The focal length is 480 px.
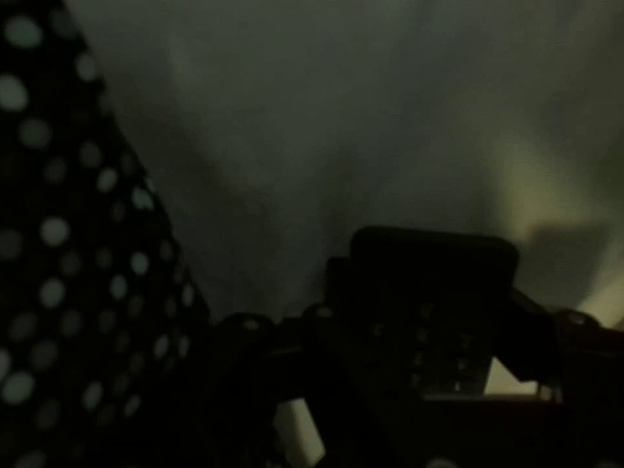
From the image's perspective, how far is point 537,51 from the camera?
13.7 centimetres

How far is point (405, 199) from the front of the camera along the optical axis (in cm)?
15.8

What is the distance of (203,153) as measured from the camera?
15.6cm

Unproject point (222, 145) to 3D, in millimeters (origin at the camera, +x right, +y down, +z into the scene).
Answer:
(-29, -29, 155)

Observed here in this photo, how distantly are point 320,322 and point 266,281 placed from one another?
60 mm

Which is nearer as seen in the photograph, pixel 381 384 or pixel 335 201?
pixel 381 384

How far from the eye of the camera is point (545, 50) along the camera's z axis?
13.6 centimetres

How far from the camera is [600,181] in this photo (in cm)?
15.1

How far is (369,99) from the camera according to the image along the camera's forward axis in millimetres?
146

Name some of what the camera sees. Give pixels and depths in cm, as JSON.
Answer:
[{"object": "remote control", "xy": [435, 279], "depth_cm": 14.8}, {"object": "white sheet", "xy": [322, 130], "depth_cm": 15.1}]

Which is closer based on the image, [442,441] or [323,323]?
[442,441]

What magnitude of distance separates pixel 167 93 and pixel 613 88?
133mm

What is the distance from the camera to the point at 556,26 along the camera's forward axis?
0.438 ft

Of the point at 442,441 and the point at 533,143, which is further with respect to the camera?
the point at 533,143

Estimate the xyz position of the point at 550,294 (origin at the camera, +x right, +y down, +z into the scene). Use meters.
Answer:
(0.086, 0.022, 0.171)

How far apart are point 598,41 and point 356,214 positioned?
0.086 metres

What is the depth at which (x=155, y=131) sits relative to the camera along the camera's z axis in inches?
6.00

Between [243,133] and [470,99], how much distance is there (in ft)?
0.233
